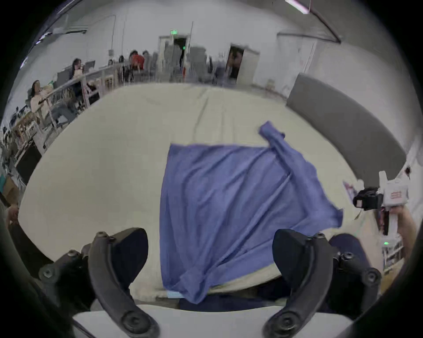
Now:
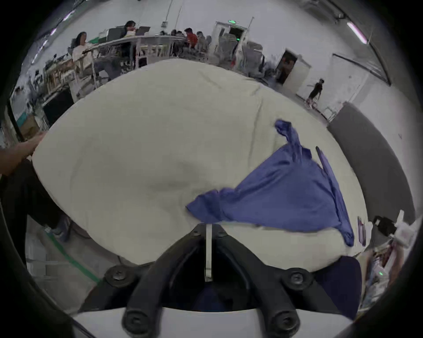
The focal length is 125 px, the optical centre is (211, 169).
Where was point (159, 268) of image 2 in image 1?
on the gripper
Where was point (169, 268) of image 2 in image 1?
on the gripper
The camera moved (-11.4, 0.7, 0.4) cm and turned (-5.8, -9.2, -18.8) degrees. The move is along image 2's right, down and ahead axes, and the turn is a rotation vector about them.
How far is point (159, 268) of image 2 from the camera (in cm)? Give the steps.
Same point in image 1: it moves with the camera, so can't triangulate
Estimated depth ≈ 4.9 cm
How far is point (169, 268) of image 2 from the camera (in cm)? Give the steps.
Same point in image 1: it moves with the camera, so can't triangulate
Estimated depth ≈ 5.1 cm
